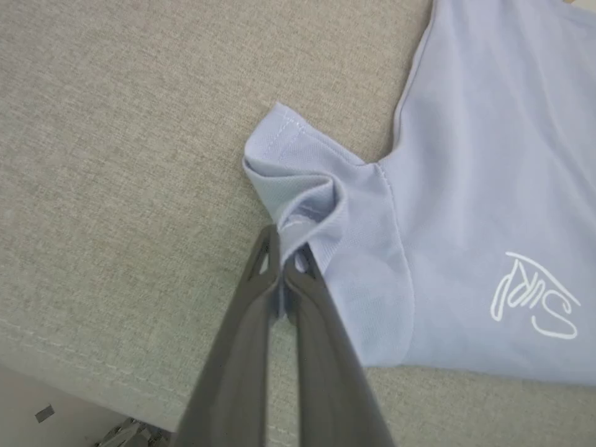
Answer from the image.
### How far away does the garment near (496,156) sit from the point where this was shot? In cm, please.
Approximately 18.9cm

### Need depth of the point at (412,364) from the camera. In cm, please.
Approximately 15.6cm

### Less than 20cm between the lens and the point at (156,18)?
Yes

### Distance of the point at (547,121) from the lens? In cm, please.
Approximately 21.0cm

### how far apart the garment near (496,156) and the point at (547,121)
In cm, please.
Approximately 6.0cm

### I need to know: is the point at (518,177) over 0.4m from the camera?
No

